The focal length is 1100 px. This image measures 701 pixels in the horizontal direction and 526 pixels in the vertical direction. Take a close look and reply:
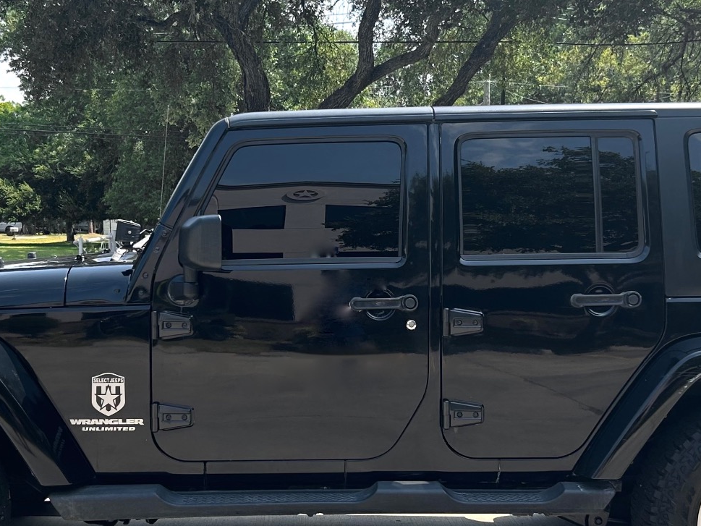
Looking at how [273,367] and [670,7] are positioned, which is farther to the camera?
[670,7]

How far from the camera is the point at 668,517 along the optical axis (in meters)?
4.10

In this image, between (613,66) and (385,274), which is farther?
(613,66)

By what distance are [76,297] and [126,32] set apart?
17.2 metres

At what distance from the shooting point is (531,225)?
4.27 m

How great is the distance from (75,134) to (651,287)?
55468 mm

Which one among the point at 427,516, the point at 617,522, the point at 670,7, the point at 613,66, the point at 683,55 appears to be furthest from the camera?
the point at 613,66

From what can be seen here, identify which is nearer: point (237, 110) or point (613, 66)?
point (237, 110)

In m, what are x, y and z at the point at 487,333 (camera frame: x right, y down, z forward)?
(0.52, 0.27, 4.19)

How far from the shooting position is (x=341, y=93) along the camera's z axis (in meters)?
21.8

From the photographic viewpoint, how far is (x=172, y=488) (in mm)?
4273

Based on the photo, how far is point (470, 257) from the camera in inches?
166

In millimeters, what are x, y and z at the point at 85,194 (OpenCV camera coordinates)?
(-13514, -3498, 56200)

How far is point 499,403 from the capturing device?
420 centimetres

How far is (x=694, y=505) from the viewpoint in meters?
4.09

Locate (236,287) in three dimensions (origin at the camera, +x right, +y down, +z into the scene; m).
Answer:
(-0.43, 0.09, 4.16)

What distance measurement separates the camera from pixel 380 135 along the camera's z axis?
4.29m

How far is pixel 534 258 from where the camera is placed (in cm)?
422

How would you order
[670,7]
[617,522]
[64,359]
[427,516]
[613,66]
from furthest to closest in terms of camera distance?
1. [613,66]
2. [670,7]
3. [427,516]
4. [617,522]
5. [64,359]

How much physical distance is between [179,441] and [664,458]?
6.05 ft

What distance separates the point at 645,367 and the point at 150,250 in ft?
6.38

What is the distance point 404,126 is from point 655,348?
1283 mm

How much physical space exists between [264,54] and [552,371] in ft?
69.6
